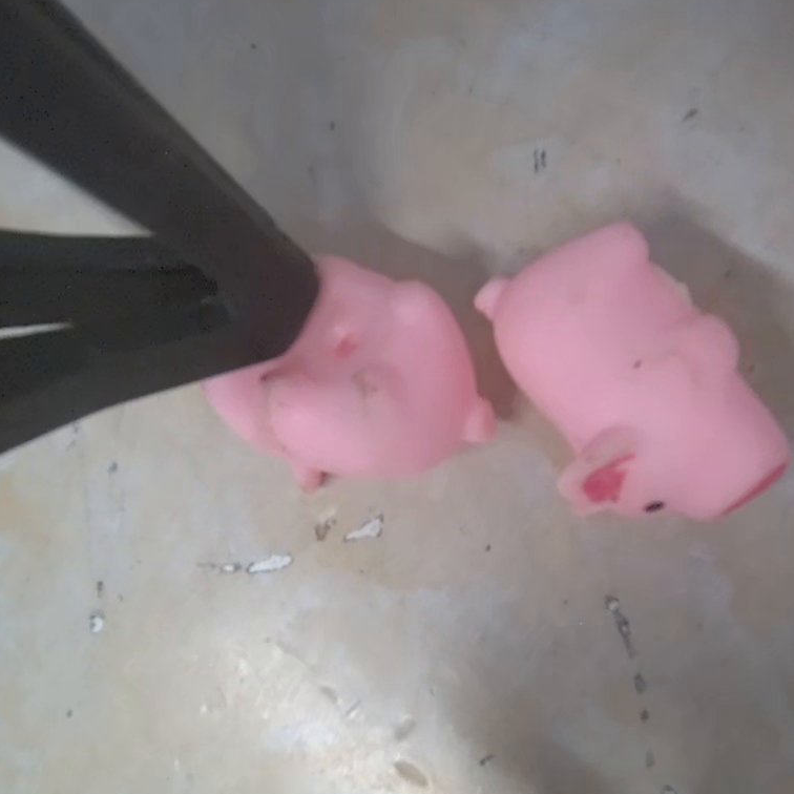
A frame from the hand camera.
<question>Figure out the length of the pink pig near (615, 355). Give it in centimeters.</question>
<answer>4.4 centimetres</answer>
<question>Is the pink pig near (615, 355) more than 1 centimetre in width? (Y/N)</question>
<answer>Y</answer>
